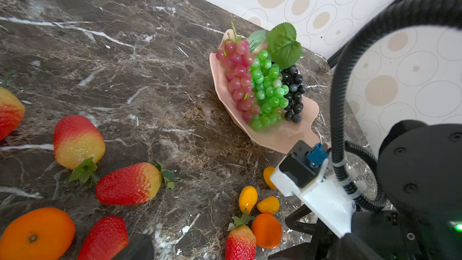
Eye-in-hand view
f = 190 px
**For this photo, is the long strawberry @ (x=107, y=239) or the green leaf @ (x=284, y=47) closer to the camera?
Options: the green leaf | the long strawberry**
the long strawberry

**Jaw opening for the green leaf @ (x=284, y=47)?
Options: 10.3 centimetres | 5.6 centimetres**
5.6 centimetres

**what is distance of the fruit bowl @ (x=278, y=137) to the camera
Options: 261.6 centimetres | 37.1 centimetres | 136.5 centimetres | 71.2 centimetres**
37.1 centimetres

